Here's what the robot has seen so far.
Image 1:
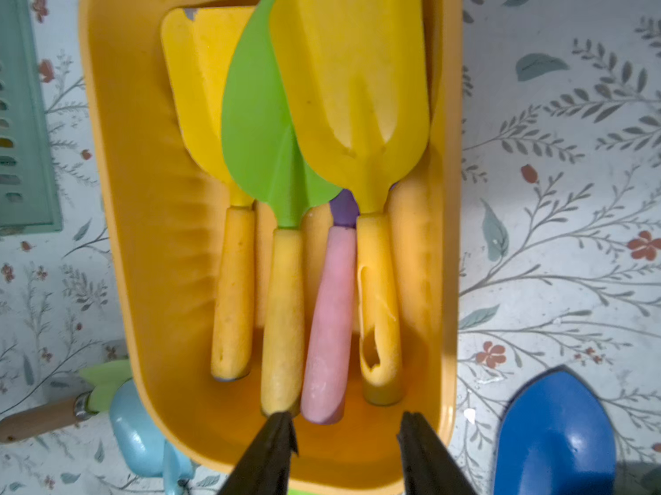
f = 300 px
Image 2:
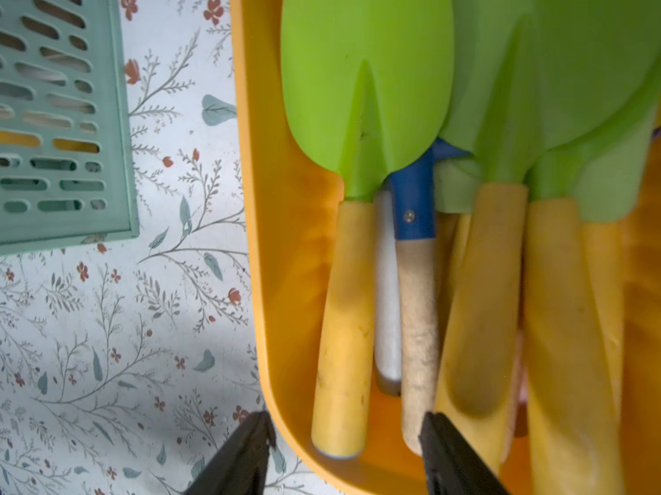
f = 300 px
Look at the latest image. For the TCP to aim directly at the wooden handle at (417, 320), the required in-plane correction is 1.1 inches right and 0.4 inches up.
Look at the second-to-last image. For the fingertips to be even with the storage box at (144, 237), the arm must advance 3.6 inches.
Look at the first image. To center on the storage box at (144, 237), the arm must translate left.
